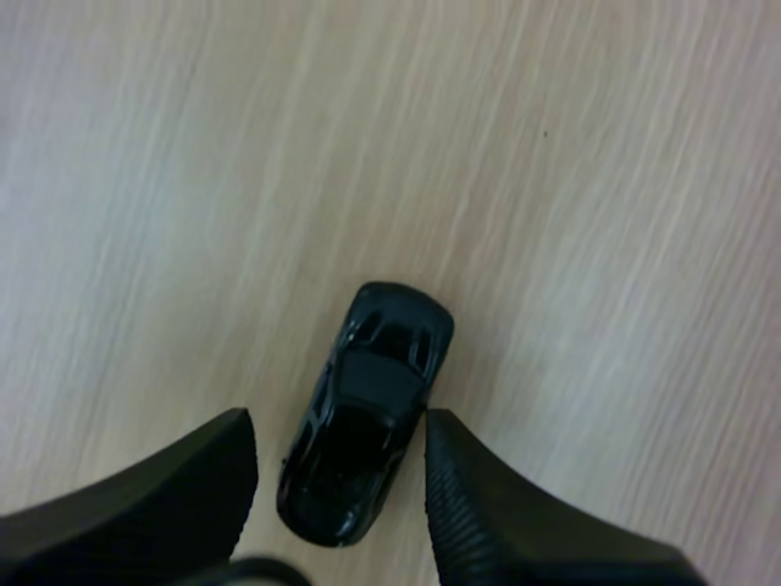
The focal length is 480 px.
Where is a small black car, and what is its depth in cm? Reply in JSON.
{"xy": [366, 415], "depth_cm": 12.0}
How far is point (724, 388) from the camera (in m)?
0.132
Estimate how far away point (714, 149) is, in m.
0.128
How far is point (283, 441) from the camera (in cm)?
13.6
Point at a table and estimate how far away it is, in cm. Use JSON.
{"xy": [549, 184], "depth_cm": 13.0}
